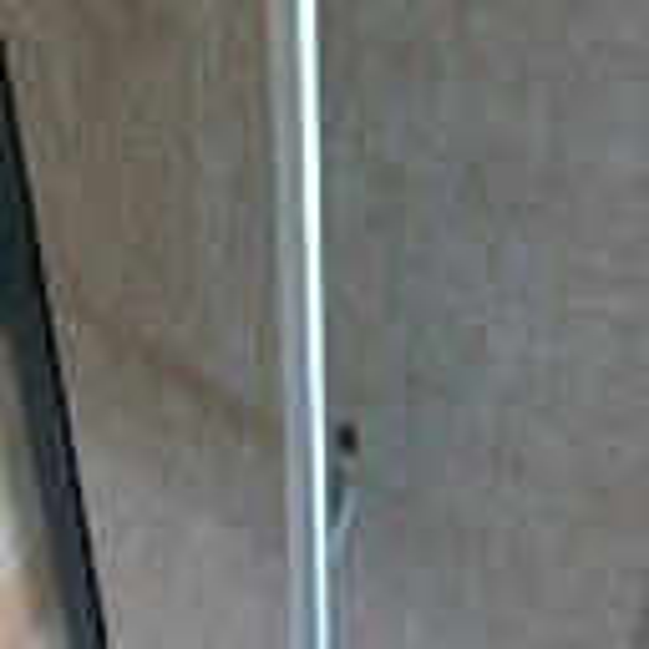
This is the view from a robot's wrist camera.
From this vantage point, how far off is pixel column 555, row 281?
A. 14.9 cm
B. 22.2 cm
A
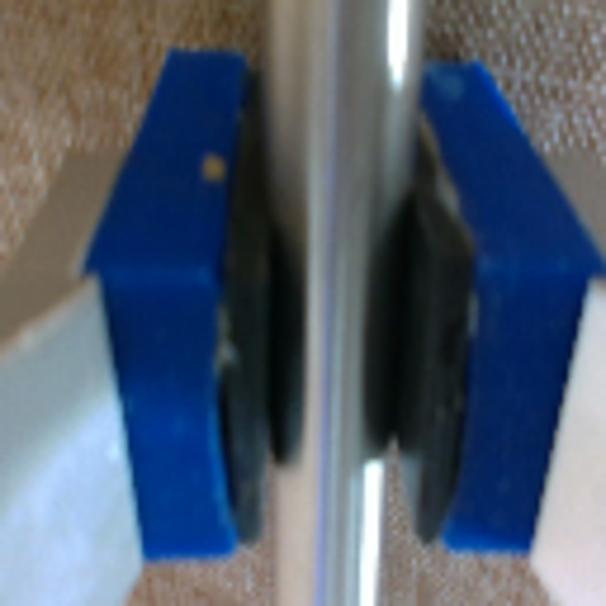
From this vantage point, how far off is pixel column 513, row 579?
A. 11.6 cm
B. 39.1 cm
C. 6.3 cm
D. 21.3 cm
A
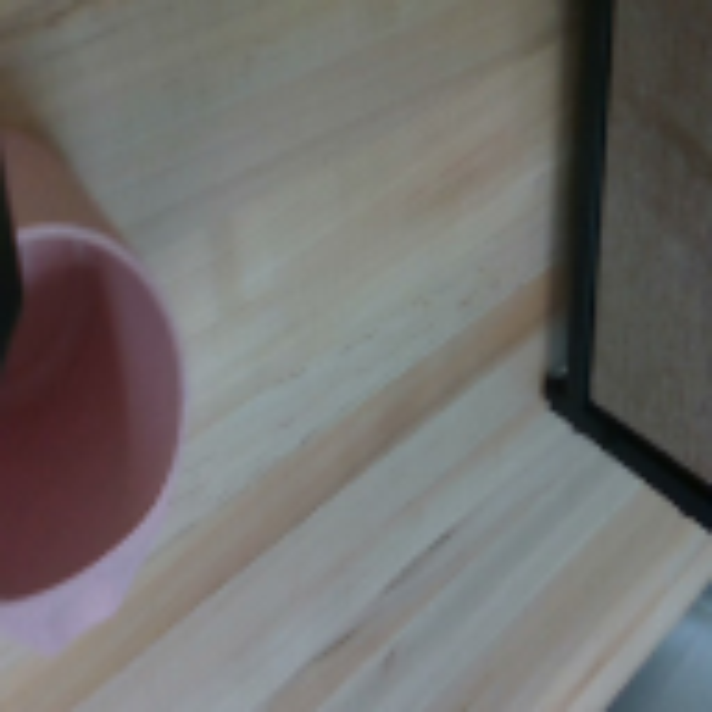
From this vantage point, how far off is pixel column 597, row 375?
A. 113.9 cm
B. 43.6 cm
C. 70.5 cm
B
